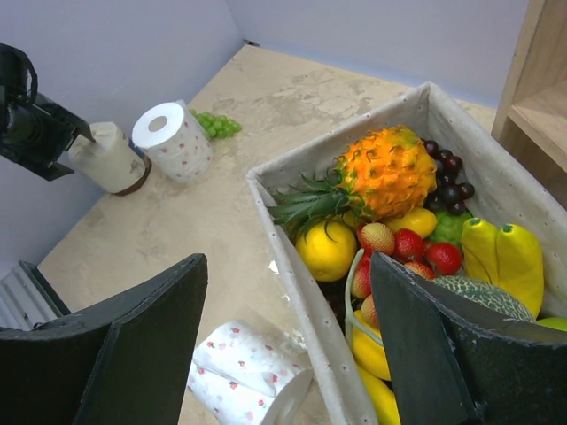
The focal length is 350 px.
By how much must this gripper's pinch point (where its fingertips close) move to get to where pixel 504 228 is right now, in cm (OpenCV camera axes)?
(18.9, -0.8, 15.3)

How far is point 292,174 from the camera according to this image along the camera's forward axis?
1.423 ft

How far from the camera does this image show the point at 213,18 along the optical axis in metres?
0.818

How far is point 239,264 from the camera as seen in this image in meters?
0.576

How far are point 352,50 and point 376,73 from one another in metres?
0.065

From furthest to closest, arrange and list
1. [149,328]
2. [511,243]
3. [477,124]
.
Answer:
[477,124] > [511,243] > [149,328]

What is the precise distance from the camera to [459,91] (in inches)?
23.83

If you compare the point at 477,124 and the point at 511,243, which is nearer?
the point at 511,243

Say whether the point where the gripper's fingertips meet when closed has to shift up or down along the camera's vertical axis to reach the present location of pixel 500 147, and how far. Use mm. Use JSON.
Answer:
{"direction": "up", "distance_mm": 88}

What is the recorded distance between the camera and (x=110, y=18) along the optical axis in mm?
661

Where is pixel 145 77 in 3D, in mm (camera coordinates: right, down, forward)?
(-318, -309, 760)

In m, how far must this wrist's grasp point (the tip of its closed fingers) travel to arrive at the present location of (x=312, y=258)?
0.267

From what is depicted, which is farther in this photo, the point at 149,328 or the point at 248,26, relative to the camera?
the point at 248,26

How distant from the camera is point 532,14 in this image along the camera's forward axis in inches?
10.03

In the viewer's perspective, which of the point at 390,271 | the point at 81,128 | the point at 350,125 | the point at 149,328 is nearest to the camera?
the point at 149,328

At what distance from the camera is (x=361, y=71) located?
0.707 metres

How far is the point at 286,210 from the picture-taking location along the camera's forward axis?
0.408 meters

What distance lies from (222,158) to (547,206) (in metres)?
0.552

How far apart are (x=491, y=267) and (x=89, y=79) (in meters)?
0.756

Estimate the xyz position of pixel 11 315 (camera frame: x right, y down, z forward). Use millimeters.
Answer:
(-538, 189, 664)

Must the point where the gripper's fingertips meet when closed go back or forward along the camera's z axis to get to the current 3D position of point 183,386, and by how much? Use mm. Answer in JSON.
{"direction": "back", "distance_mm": 32}

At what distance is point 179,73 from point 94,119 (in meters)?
0.222

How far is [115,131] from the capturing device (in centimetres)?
66.7

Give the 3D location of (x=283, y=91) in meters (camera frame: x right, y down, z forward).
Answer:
(-0.016, -0.271, 0.747)

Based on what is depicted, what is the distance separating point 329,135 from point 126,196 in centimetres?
51.3

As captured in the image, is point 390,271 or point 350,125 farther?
point 350,125

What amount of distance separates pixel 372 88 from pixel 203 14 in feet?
1.443
